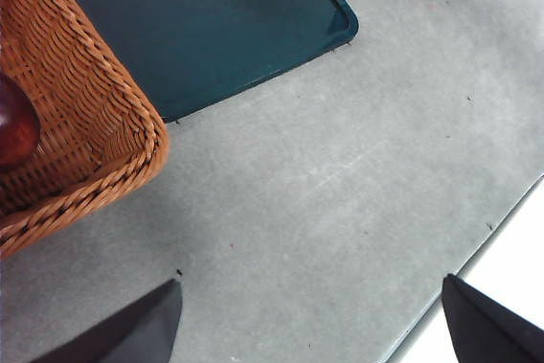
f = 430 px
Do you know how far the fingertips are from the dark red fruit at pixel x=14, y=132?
220 millimetres
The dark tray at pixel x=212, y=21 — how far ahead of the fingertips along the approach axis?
325 millimetres
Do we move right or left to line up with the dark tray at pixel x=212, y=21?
left
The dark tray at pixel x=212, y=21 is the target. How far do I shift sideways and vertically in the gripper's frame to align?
95 millimetres left, then 71 millimetres up
